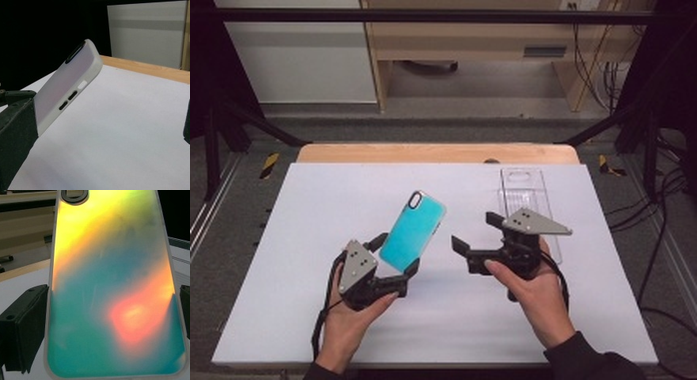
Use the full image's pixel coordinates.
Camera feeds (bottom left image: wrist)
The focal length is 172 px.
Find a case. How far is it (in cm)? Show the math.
Location: (113, 289)
Edge pixels: (49, 284), (173, 284)
Span in the image = 173 - 49 = 124 px
Physical span ≈ 6.3 cm
Depth = focal length · physical span / span in the image = 172 · 6.3 / 124 = 8.7 cm
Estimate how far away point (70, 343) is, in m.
0.080
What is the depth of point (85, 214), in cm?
10.2
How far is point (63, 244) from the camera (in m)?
0.095
